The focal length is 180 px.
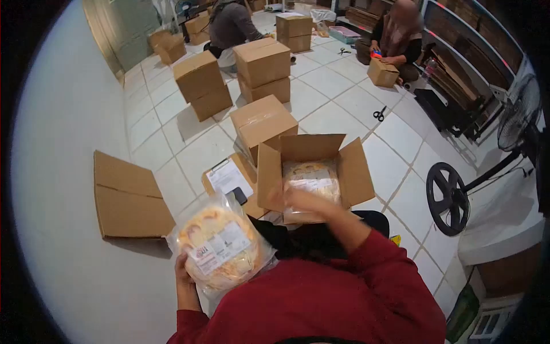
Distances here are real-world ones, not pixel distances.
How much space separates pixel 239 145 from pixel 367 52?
4.185ft

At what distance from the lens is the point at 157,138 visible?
87.1 centimetres

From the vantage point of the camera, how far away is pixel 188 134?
88.0 centimetres

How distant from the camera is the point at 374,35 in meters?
1.05

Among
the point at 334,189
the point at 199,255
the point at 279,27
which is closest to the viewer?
the point at 199,255

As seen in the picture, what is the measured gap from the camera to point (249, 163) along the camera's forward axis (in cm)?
79.6

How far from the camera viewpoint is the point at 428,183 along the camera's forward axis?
2.329 feet

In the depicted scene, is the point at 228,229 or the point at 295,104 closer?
the point at 228,229

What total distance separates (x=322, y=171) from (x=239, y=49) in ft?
2.30

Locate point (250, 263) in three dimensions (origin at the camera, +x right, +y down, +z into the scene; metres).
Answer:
(-0.072, 0.209, 0.366)

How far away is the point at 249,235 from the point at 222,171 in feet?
1.50

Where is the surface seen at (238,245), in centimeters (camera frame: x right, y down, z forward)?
(-9.8, 16.7, 37.6)

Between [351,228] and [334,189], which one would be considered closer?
[351,228]

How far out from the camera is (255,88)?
2.662ft

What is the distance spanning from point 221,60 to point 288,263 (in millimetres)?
1232

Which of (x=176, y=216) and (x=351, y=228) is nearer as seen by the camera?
(x=351, y=228)

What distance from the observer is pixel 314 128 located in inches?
35.72

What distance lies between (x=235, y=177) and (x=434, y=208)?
1.03 m

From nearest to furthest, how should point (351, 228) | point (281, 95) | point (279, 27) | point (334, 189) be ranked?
point (351, 228) < point (334, 189) < point (281, 95) < point (279, 27)

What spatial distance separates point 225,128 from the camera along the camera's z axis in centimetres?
89.2

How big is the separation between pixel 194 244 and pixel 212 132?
0.67 m

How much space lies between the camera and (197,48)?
1.46 meters

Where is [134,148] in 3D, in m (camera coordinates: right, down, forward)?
(-0.951, -0.160, 0.840)
